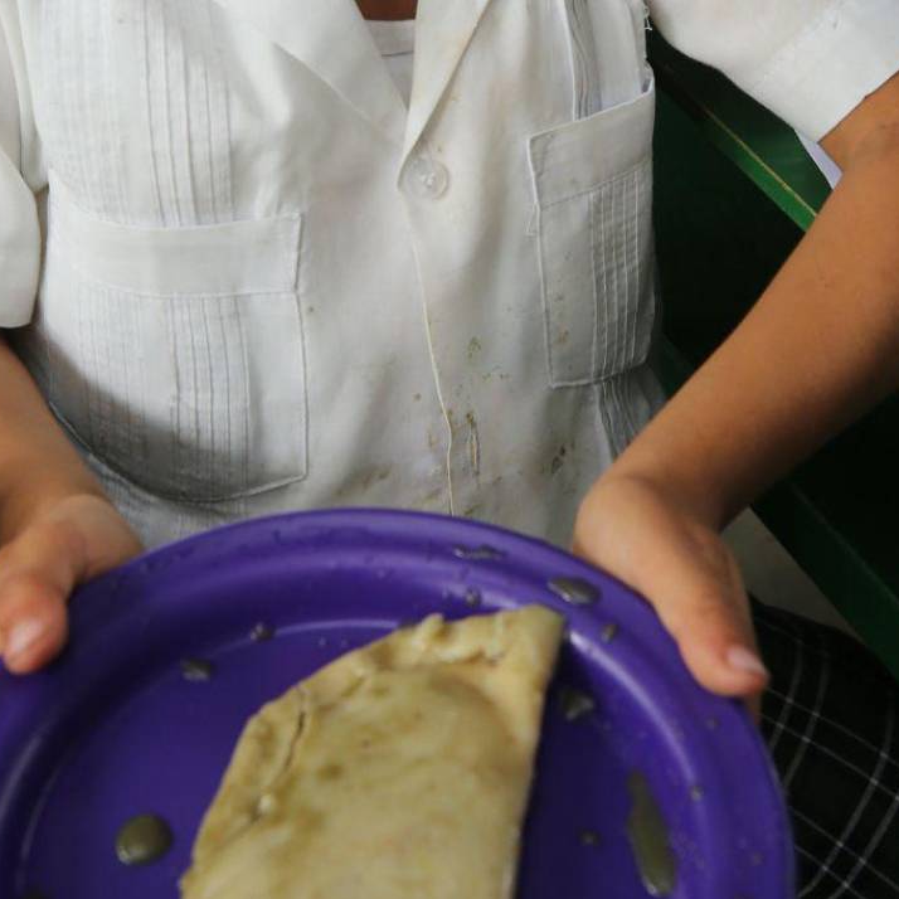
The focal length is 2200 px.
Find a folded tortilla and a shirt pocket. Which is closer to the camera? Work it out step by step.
Folded tortilla: at (370, 883), depth ≈ 61.0 cm
Shirt pocket: at (176, 351), depth ≈ 74.5 cm
Comparison: 61.0 < 74.5
Closer: folded tortilla
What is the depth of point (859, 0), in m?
0.752
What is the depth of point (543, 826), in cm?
62.4
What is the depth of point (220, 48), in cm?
70.7
